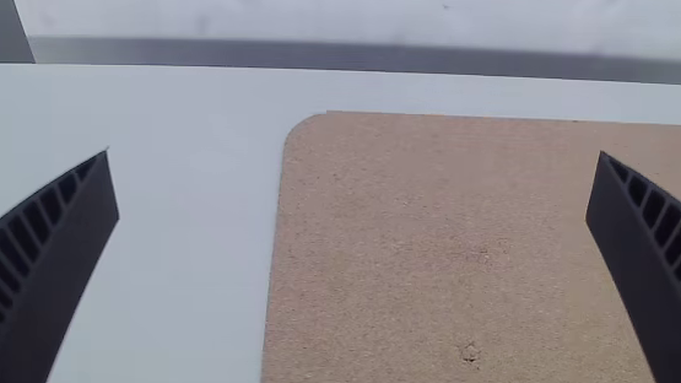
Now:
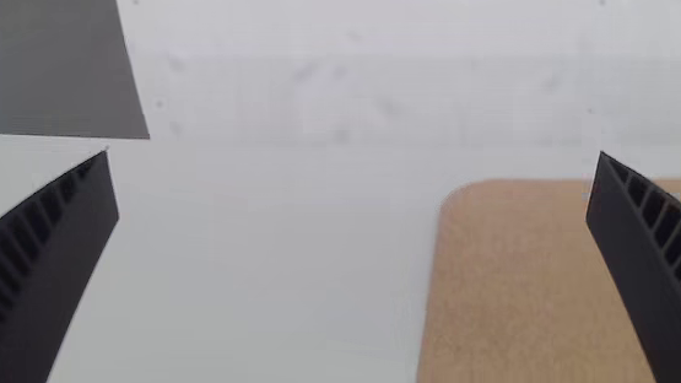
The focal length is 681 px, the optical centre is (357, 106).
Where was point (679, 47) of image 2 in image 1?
out of view
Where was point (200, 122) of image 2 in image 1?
[65, 12]
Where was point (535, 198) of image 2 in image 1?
[370, 125]
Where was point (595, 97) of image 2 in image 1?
out of view
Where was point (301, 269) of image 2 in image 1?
[150, 198]
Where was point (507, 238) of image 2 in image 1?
[339, 169]
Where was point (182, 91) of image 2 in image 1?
out of view
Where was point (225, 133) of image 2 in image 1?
[88, 21]
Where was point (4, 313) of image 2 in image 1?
on the gripper
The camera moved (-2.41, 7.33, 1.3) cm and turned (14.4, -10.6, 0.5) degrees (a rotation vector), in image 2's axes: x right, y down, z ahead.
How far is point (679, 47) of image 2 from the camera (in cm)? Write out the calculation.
In image 1: out of view, so can't triangulate
Depth by eye ≈ 68.3 cm
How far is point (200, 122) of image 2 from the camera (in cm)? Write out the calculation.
In image 1: (65, 12)
Lens distortion: too large to triangulate
Depth by eye ≈ 87.4 cm
